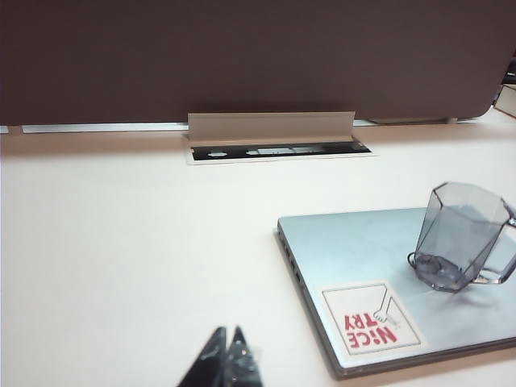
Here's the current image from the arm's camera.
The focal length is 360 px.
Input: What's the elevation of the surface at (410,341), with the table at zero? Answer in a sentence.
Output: Relative to the table, the height of the surface at (410,341) is 0.8 inches.
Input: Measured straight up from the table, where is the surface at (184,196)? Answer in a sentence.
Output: The surface at (184,196) is 0.0 inches above the table.
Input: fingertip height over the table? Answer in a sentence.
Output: To bring its tips level with the table, the hand must descend 9.4 inches.
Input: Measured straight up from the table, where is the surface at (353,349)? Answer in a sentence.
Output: Measured up from the table, the surface at (353,349) is at 0.8 inches.
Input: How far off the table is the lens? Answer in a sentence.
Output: The lens's height over the table is 12.7 inches.
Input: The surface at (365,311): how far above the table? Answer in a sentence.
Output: Measured up from the table, the surface at (365,311) is at 0.8 inches.
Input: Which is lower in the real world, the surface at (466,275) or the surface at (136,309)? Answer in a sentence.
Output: The one that's lower is the surface at (136,309).
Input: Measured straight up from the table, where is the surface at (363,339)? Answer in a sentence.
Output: Measured up from the table, the surface at (363,339) is at 0.8 inches.
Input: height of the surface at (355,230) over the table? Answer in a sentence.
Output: Relative to the table, the height of the surface at (355,230) is 0.8 inches.
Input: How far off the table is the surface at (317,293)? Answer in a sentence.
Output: Relative to the table, the height of the surface at (317,293) is 0.8 inches.
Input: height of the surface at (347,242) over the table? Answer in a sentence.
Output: Relative to the table, the height of the surface at (347,242) is 0.8 inches.
